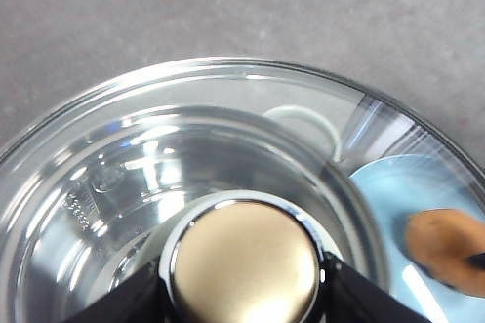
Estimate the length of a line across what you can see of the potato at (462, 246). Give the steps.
Physical size ≈ 6.1 cm
Edges: (445, 282), (476, 220)
Size in the image = √((476 - 445)² + (282 - 220)²) = 69 px
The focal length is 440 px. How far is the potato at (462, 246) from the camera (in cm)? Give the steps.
Distance = focal length · physical size / size in the image = 440 · 6.1 / 69 = 38.9 cm
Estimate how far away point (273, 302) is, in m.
0.105
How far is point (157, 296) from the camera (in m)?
0.111
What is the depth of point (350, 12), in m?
0.607
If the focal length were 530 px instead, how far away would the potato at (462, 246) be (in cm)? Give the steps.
Distance = focal length · physical size / size in the image = 530 · 6.1 / 69 = 46.9 cm
